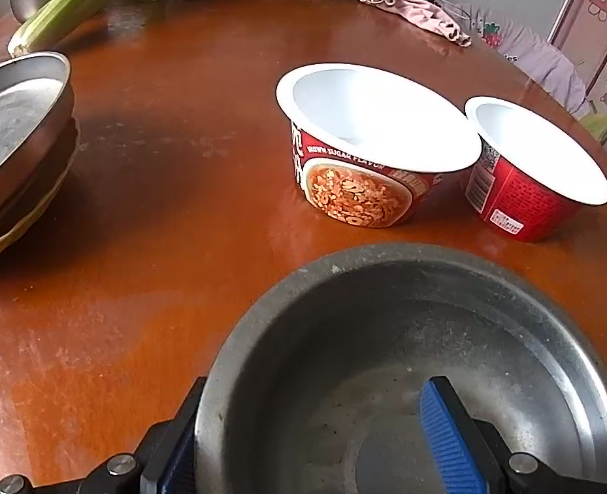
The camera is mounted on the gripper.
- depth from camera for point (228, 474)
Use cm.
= 8.6
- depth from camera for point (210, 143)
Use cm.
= 24.2
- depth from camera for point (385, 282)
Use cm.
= 13.7
